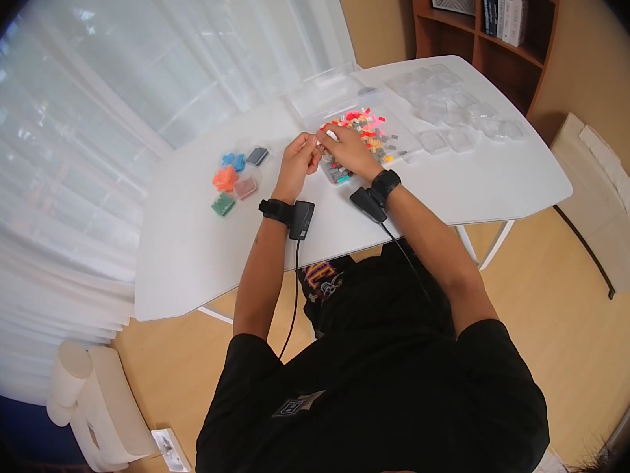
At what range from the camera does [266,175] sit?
54.1cm

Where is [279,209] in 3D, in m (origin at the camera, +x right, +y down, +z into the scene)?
(-0.063, -0.047, 0.422)

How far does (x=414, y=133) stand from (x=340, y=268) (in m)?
0.37

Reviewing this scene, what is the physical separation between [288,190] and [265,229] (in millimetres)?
80

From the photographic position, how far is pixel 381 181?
368 mm

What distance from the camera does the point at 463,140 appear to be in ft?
1.40

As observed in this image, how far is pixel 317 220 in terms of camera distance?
46.3 cm

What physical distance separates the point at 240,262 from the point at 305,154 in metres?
0.26

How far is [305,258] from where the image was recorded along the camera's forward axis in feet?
1.45

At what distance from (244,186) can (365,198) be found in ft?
0.94

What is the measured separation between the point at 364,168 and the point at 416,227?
0.13m

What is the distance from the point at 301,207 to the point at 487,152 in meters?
0.42

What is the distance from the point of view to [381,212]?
396 millimetres

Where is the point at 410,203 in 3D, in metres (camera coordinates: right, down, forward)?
(0.150, -0.051, 0.358)

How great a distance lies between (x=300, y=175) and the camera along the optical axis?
0.43 m

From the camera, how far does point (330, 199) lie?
18.53 inches

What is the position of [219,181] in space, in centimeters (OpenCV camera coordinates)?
(-23.1, -13.2, 53.7)

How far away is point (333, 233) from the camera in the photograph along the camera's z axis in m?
0.44
